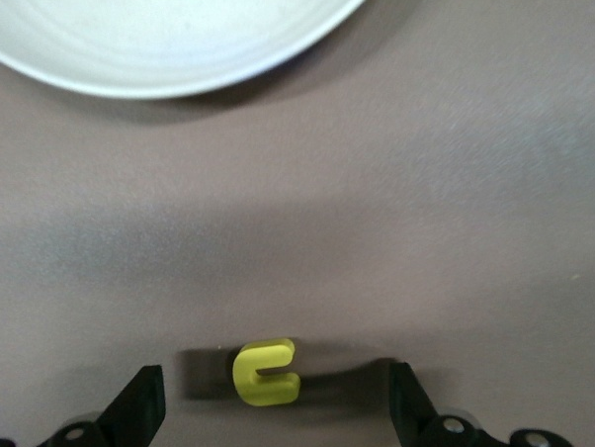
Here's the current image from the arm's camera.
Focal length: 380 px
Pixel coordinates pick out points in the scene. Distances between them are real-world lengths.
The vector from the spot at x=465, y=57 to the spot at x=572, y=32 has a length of 38 millimeters.
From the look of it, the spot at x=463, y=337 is 145 millimeters from the camera.
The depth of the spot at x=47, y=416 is 164 millimeters.
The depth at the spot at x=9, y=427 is 166 millimeters.
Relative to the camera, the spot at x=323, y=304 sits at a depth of 149 millimeters.
